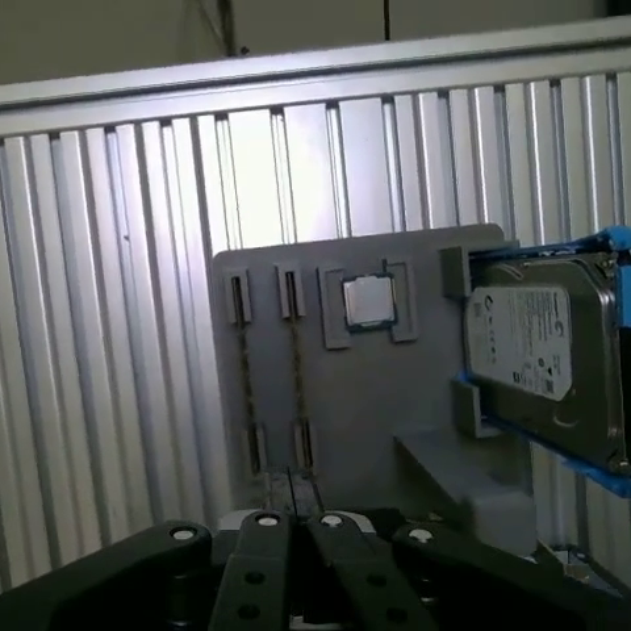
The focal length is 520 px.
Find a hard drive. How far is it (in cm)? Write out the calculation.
Location: (560, 355)
Edge pixels: (560, 451), (565, 247)
Apparent size = √((565 − 560)² + (451 − 247)²) = 204 px
Real size ≈ 10.4 cm
Depth = focal length × real size / apparent size = 520 × 10.4 / 204 = 26.5 cm
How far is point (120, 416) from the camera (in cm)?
37.9
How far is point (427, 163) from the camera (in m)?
0.366
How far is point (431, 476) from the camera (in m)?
0.296
